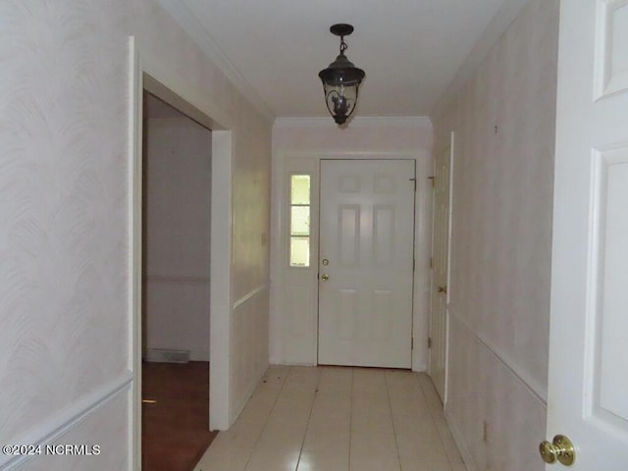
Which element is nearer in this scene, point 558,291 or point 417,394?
point 558,291

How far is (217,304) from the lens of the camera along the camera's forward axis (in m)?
2.93

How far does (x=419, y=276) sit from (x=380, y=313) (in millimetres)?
501

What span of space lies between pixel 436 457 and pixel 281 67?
8.23 feet

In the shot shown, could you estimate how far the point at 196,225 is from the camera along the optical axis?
14.8 feet

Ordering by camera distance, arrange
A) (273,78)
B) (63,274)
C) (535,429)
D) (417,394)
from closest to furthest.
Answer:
(63,274)
(535,429)
(273,78)
(417,394)

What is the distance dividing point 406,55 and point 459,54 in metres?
0.29

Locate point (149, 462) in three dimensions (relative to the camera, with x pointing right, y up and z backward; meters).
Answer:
(-0.91, -1.26, -2.57)

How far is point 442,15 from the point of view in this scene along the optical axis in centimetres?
209

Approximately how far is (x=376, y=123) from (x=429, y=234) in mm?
1116

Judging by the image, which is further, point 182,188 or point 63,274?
point 182,188

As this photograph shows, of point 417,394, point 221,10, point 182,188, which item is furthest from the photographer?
point 182,188

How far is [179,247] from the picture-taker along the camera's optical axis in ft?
14.9

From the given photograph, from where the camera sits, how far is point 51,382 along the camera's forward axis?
50.5 inches

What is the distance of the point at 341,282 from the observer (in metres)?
4.32

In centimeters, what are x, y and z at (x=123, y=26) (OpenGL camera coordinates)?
(-67, 73, -162)

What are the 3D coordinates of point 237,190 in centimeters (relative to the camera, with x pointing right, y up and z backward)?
(-52, 30, -314)

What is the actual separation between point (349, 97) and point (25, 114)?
4.53 feet

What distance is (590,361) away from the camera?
3.13ft

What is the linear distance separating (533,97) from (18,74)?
1.67 m

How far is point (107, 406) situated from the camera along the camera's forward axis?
5.17 feet

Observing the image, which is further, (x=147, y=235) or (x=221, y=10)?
(x=147, y=235)

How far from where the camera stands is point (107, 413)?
1.58 meters
